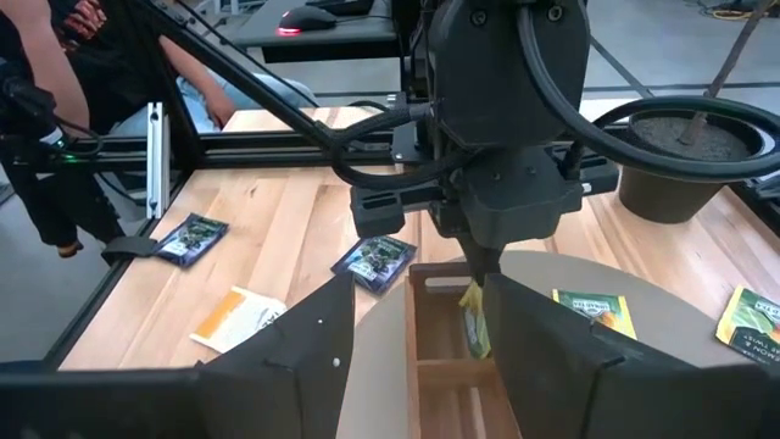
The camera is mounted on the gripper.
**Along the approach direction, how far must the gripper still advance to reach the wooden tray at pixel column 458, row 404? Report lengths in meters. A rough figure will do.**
Around 0.14 meters

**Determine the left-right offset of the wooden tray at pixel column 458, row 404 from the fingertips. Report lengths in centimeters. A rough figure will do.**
5 centimeters to the right

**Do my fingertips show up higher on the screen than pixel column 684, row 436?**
Yes

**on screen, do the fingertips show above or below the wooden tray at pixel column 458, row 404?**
Above

